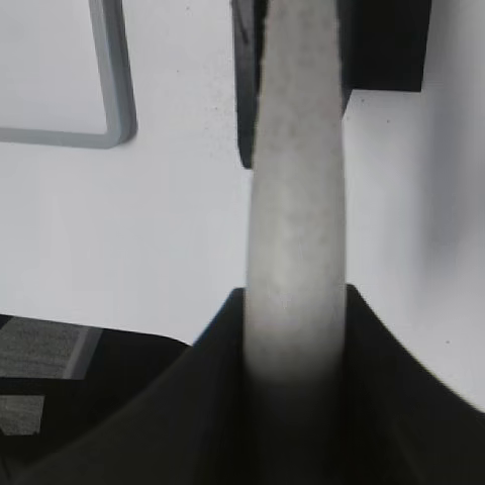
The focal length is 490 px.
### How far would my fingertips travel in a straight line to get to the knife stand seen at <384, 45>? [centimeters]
The gap between the jaw tips and the knife stand seen at <384, 45> is about 13.8 centimeters.

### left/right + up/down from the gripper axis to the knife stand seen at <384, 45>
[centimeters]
The sideways and vertical offset from the gripper's axis to the knife stand seen at <384, 45> is 4.0 centimeters to the right and 5.5 centimeters up.

